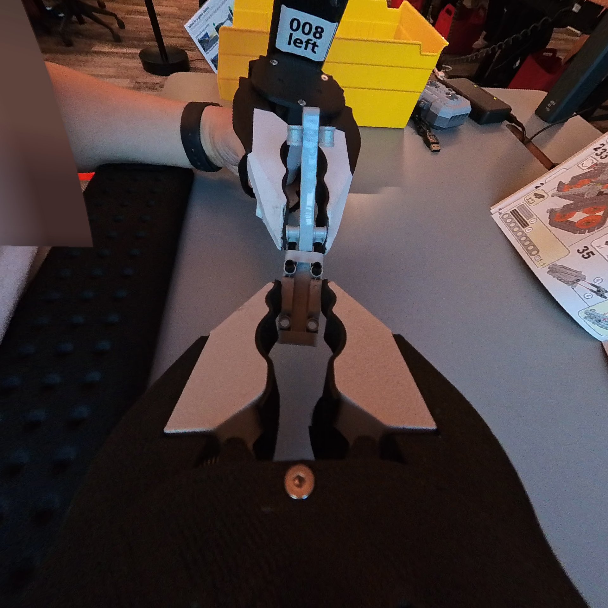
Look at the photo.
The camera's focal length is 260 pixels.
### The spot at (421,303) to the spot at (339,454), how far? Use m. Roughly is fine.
Best guess: 0.15 m.

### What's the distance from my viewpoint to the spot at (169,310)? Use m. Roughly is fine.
0.22 m or so.

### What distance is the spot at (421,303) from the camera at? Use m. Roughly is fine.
Its depth is about 0.24 m.

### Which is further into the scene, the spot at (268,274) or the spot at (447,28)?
The spot at (447,28) is further away.

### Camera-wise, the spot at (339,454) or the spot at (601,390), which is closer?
The spot at (339,454) is the nearer one.

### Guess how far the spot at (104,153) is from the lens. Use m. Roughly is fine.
About 0.26 m from the camera.

